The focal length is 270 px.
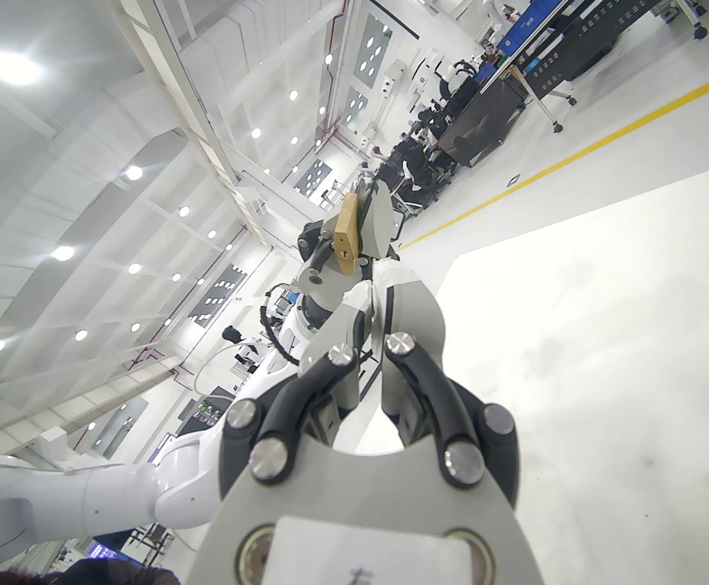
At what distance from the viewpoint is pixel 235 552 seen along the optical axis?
5.1 centimetres

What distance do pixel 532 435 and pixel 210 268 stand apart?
7.618 meters

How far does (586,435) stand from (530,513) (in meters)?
0.090

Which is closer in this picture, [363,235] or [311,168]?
[363,235]

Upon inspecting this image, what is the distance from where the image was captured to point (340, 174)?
7.048 meters

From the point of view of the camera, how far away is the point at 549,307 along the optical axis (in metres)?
0.358

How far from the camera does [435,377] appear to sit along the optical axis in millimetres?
88

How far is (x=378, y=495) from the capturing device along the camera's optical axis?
0.061m

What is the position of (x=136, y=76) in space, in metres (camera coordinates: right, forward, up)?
(-2.849, 3.126, 2.543)

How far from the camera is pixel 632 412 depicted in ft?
0.686

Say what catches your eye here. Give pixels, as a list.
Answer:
- padlock [349,240]

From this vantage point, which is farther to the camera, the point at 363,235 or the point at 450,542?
the point at 363,235

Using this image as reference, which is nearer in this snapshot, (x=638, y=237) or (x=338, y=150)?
(x=638, y=237)

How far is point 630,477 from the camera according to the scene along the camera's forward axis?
0.599 ft

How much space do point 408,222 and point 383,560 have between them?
5.837 m

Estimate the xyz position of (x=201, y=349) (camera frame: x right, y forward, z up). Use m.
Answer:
(-4.018, 6.656, -1.905)

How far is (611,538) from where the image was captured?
16.8cm

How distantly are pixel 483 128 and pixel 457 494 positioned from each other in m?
4.423
